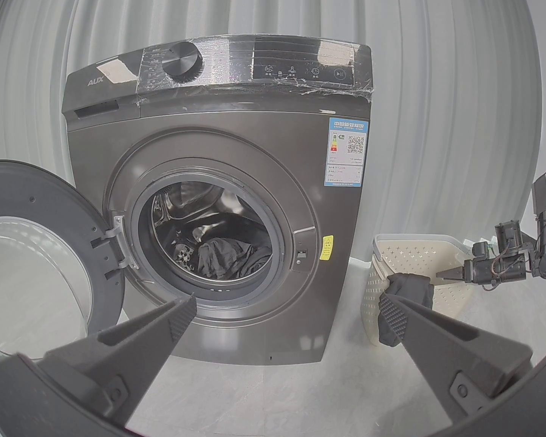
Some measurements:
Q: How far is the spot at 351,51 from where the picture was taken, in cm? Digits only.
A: 22.4
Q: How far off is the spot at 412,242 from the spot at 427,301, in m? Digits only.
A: 0.304
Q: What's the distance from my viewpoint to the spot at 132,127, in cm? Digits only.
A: 27.6
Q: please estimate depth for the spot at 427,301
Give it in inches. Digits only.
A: 16.1
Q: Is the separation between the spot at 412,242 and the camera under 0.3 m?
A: no
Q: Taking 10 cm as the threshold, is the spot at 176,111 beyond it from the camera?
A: yes
